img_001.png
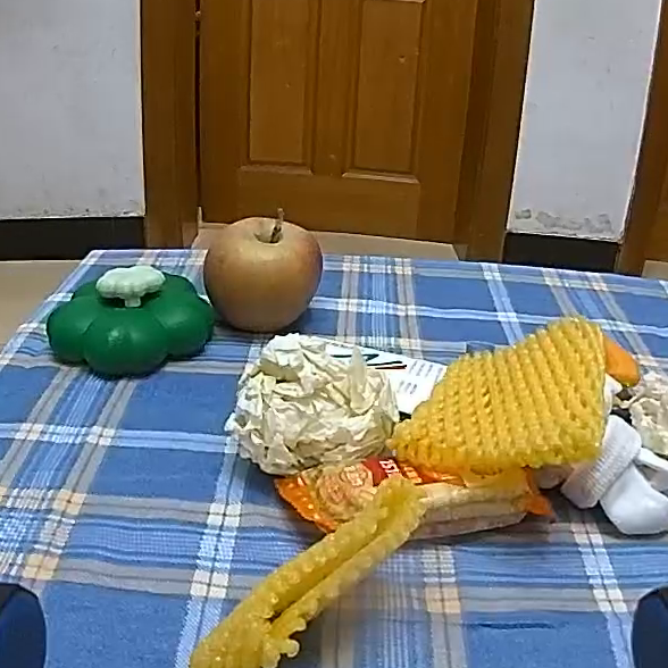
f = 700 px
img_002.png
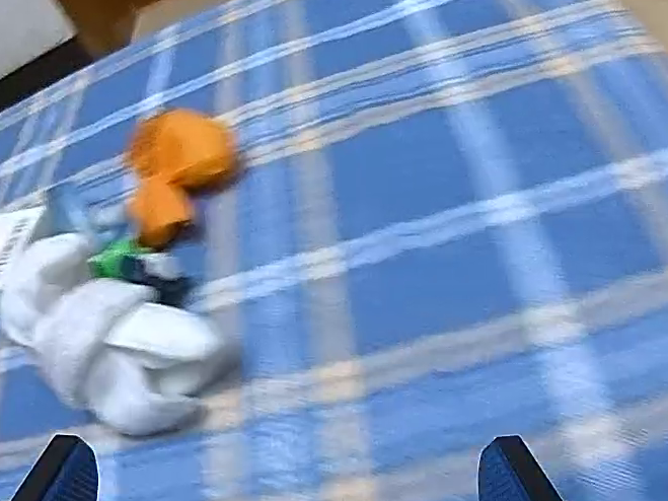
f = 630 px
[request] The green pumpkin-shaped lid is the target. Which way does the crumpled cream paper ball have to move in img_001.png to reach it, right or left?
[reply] Left
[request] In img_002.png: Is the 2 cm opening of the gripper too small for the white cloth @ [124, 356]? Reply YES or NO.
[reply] YES
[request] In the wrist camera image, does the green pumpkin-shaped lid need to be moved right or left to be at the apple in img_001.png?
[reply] Right
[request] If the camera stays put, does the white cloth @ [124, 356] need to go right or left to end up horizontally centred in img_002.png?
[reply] Right
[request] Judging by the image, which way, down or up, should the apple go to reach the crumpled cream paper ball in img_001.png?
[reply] Down
